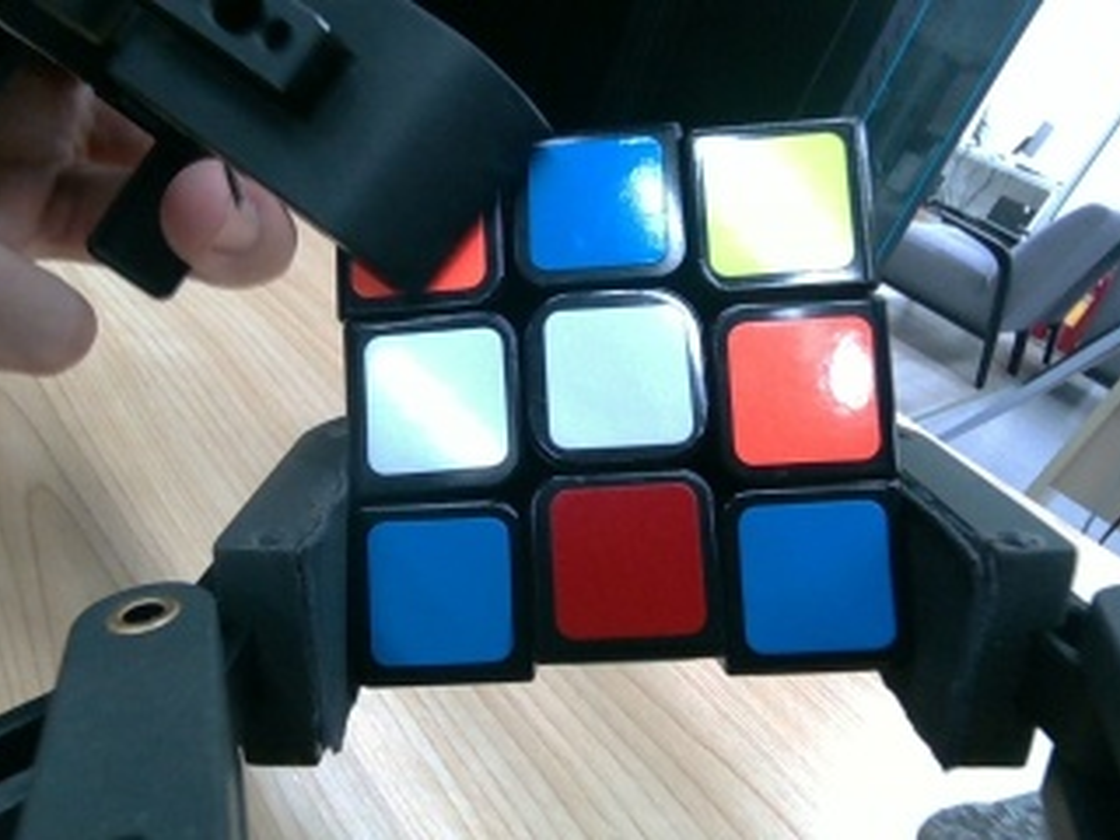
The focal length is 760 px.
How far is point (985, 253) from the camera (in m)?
2.750
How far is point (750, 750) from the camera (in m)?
0.220
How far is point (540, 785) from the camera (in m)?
0.188
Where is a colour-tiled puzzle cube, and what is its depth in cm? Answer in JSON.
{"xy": [624, 463], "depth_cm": 7.9}
